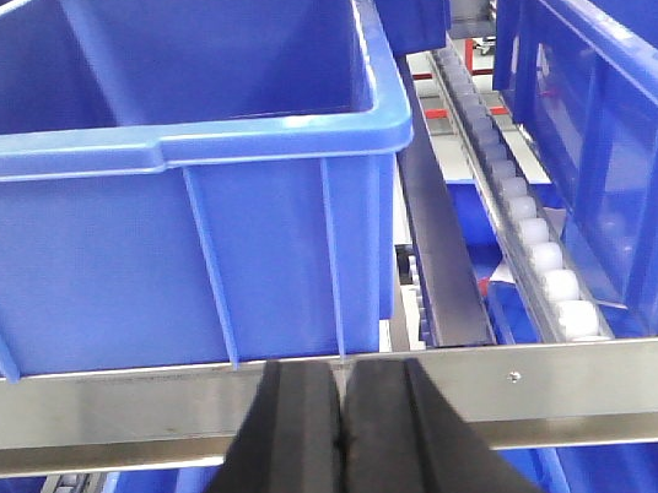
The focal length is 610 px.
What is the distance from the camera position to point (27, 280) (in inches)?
13.28

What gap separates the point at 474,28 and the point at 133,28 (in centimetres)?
73.8

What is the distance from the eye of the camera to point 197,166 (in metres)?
0.290

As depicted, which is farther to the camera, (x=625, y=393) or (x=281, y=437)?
(x=625, y=393)

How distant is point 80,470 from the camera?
16.42 inches

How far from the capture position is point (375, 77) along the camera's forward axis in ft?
1.043

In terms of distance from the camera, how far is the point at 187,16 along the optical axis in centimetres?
68.2

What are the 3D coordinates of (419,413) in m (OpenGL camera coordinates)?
(0.014, -0.026, -0.094)

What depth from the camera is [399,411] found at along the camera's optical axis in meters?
0.096

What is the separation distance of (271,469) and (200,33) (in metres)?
0.680

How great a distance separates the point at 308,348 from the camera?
14.68 inches

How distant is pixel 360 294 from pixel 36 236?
0.173m

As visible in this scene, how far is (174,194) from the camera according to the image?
30.2 centimetres

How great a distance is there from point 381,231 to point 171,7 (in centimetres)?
47.5

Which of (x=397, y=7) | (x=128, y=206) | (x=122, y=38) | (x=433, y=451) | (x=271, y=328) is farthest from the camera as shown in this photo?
(x=397, y=7)

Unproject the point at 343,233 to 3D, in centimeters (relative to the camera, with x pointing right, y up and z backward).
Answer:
(0.7, 0.7, -32.1)

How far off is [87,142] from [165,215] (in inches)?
2.02

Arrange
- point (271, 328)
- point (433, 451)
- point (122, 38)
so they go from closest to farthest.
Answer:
point (433, 451) → point (271, 328) → point (122, 38)

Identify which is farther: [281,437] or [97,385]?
[97,385]

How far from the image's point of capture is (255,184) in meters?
0.300

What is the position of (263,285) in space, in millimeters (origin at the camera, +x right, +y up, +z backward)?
(-37, -22, -343)

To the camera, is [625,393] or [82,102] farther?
[82,102]

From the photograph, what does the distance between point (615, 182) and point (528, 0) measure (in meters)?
0.244
